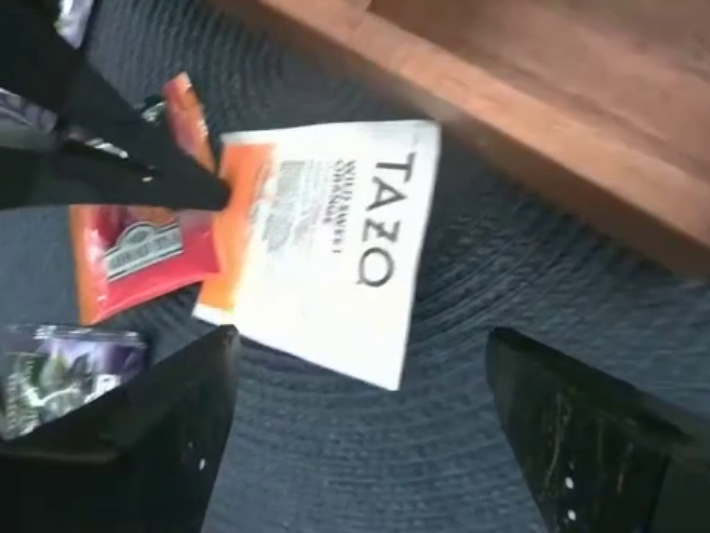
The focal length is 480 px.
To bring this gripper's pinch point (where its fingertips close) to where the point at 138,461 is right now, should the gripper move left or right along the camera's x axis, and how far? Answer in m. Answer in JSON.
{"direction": "left", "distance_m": 0.030}

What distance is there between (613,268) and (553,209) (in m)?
0.021

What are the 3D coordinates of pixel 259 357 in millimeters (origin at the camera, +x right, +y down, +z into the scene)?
(-33, 31, 161)

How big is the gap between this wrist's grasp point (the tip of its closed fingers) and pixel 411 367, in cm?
3.6

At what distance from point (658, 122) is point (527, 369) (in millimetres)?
68

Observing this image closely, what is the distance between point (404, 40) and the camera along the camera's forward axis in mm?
93

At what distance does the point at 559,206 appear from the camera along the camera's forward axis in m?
0.127

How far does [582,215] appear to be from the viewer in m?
0.121

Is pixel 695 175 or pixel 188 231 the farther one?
pixel 188 231

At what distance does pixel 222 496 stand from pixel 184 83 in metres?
0.150

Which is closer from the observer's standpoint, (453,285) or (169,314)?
(453,285)

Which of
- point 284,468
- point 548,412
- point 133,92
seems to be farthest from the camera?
point 133,92

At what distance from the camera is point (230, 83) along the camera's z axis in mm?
169

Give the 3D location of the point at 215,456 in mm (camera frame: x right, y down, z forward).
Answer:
(-24, 33, 82)

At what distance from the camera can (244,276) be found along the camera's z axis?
160 mm

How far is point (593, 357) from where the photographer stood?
0.125 m

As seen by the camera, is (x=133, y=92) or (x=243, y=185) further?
(x=133, y=92)

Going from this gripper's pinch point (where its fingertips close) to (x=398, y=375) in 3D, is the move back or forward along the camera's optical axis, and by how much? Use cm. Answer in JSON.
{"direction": "forward", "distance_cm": 3.3}

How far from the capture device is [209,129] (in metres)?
0.172

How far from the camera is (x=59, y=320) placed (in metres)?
0.197

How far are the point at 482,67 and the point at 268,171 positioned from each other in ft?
0.239

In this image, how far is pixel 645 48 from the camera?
11.4 centimetres

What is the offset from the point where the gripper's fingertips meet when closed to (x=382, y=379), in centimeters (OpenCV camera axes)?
(0.4, 1.5, 3.5)

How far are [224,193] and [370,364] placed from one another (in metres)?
0.076

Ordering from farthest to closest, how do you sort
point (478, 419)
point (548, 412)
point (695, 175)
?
point (478, 419)
point (695, 175)
point (548, 412)

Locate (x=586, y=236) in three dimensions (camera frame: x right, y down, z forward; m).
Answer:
(0.059, -0.008, 0.126)

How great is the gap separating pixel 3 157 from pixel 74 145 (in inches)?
0.93
